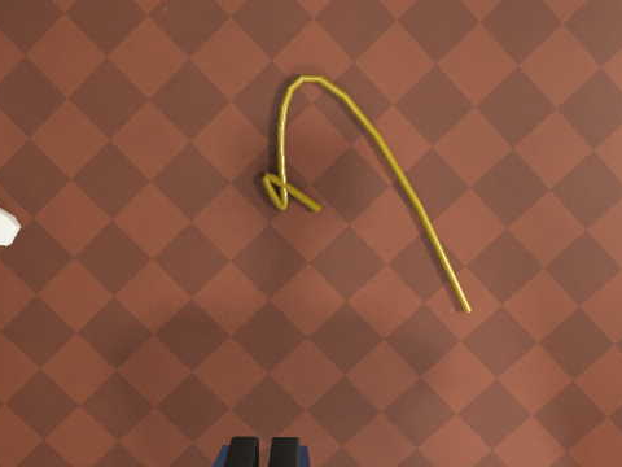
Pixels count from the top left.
Q: For this image, determine the depth of point (125, 1). Give it in cm. Round it. Don't use digits.
A: thirty-nine centimetres
Q: Based on this photo, what's the distance between point (393, 30) and point (583, 130)? Give it in cm. Round it. Don't use digits.
A: twelve centimetres
Q: need distance point (408, 162) to point (595, 184)
Give it in cm. Round it. Don't use digits.
A: eleven centimetres
Q: I need to know if point (595, 184) is closer than 20 centimetres to the camera. Answer yes or no.
A: no
Q: Could you work out the distance between point (542, 178) and point (307, 359)? Give it in cm. Round it. Don't use digits.
A: eighteen centimetres
Q: Estimate how far from the lens point (408, 162) is. Give it in cm. Round it. Don't use digits.
A: forty centimetres
